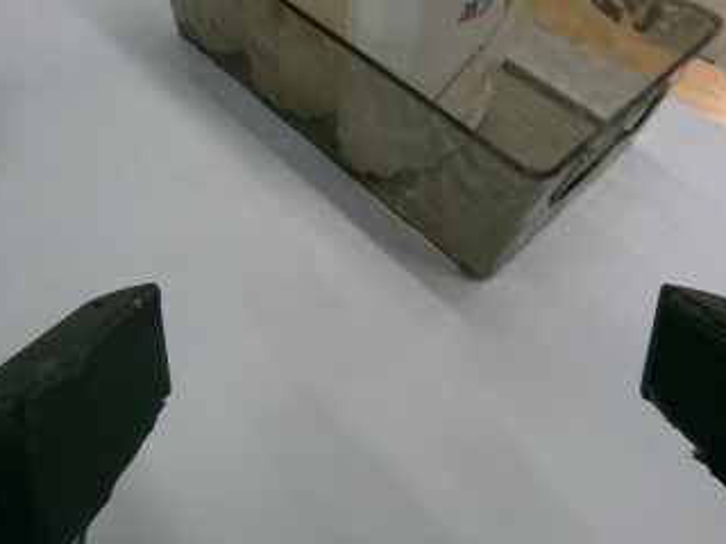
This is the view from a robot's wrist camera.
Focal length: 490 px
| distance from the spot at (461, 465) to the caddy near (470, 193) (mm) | 107 |
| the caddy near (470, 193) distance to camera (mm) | 196 |
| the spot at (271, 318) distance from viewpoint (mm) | 220 |
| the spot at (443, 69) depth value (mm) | 206 |
